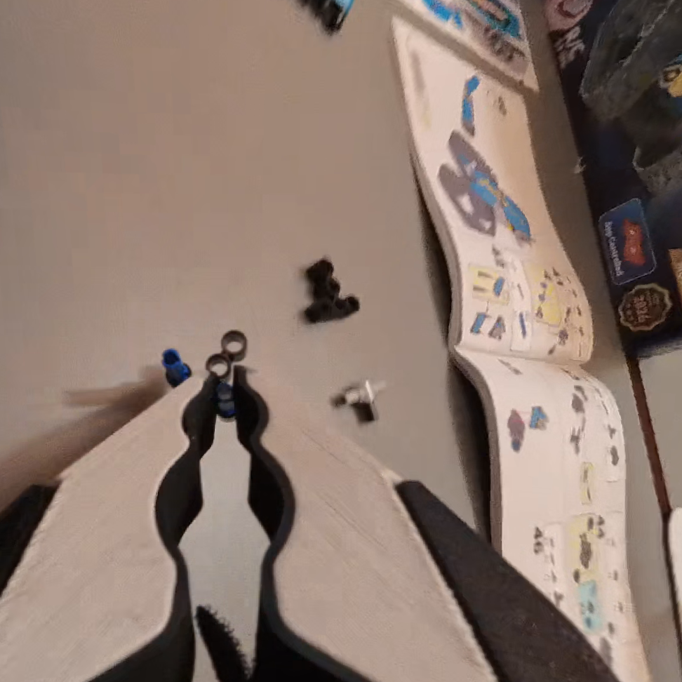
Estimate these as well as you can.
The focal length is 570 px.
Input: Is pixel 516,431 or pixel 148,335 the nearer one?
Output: Going with pixel 148,335.
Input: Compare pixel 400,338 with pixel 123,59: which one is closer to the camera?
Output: pixel 123,59
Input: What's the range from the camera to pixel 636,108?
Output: Somewhere near 0.454 metres.
